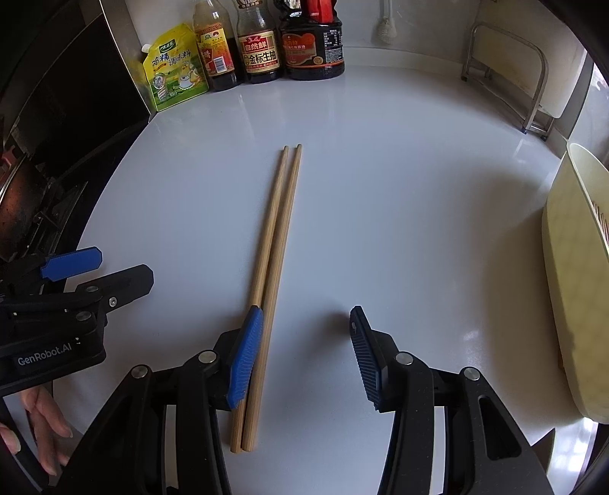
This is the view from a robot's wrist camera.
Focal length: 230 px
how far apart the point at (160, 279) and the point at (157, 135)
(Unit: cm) 27.6 centimetres.
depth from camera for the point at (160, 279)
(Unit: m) 0.153 metres.
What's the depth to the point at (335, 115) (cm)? 22.9 centimetres.
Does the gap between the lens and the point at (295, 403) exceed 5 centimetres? Yes.
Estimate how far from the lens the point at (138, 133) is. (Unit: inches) 12.3 inches.
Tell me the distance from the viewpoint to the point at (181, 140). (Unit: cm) 25.0 centimetres.
